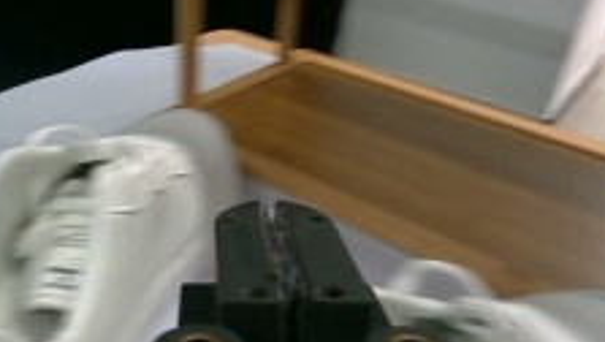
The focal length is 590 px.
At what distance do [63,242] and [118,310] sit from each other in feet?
0.128

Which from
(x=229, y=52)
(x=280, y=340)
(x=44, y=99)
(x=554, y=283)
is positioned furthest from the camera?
(x=229, y=52)

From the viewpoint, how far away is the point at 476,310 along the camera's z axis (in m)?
0.206

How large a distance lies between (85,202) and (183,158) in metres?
0.069

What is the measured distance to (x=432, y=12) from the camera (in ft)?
6.528

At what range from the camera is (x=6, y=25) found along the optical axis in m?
1.233

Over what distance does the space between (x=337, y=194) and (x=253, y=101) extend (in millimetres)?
159

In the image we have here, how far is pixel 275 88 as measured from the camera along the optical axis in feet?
1.841

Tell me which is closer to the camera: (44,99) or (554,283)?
(554,283)

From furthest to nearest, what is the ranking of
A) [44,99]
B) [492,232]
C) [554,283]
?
[44,99] > [492,232] > [554,283]

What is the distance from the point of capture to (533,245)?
393 millimetres

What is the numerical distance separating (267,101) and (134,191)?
11.32 inches

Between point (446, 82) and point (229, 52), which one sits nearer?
point (229, 52)

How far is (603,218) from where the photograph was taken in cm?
42.7

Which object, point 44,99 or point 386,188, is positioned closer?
point 386,188

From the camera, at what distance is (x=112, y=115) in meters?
0.499

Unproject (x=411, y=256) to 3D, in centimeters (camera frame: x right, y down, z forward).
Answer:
(6.6, 5.4, 37.7)

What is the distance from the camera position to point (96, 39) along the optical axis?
1438 millimetres

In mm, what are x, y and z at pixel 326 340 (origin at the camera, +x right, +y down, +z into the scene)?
(3, 22, 77)

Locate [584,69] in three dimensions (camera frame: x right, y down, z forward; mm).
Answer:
(958, -344, 2215)

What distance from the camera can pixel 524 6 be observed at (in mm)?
1843

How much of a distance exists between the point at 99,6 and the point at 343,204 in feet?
3.971

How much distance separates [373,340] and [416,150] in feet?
1.383
